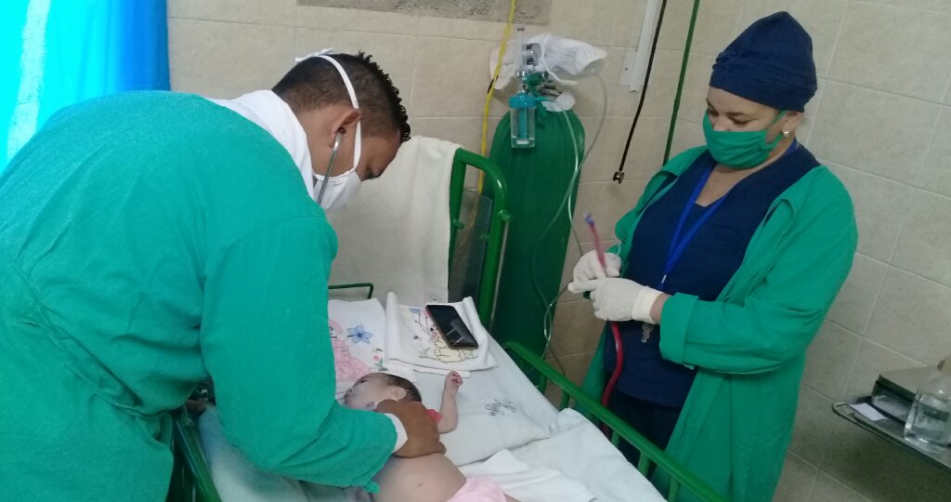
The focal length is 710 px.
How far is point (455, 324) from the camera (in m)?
2.131
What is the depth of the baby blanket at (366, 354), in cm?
202.8
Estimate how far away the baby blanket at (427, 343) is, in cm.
206.6
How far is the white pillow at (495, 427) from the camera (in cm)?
178.9
